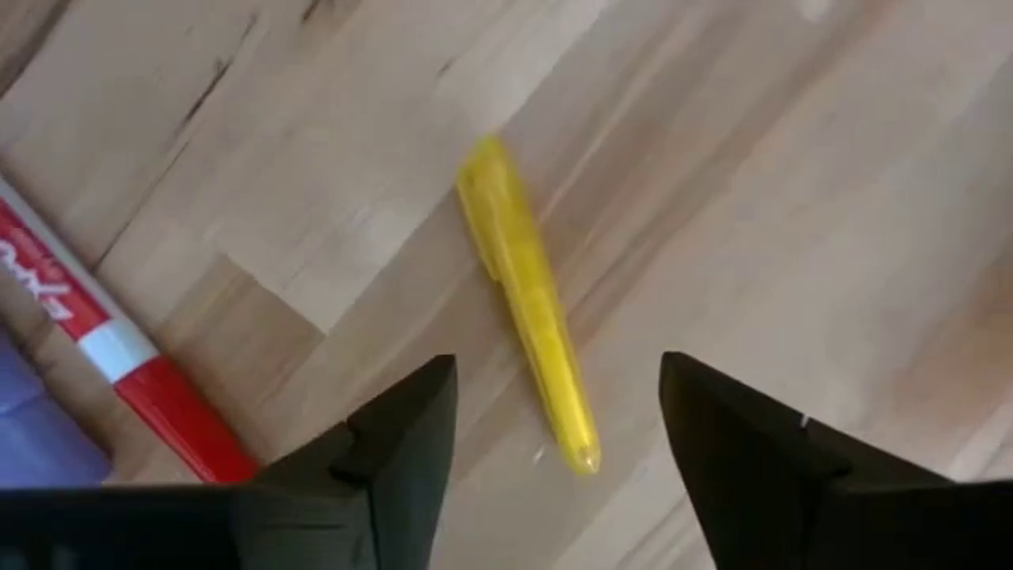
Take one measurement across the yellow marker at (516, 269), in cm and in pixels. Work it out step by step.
Real span ≈ 9.1 cm
Opposite edges: (475, 144), (585, 474)
Span in the image = √((585 - 475)² + (474 - 144)²) = 348 px
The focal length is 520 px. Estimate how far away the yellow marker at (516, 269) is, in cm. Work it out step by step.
Depth = focal length × real span / span in the image = 520 × 9.1 / 348 = 13.6 cm
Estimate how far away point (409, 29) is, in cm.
12.4
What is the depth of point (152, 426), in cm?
11.8
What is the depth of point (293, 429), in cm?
13.0
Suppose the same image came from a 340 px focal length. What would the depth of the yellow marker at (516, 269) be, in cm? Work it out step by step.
Depth = focal length × real span / span in the image = 340 × 9.1 / 348 = 8.9 cm
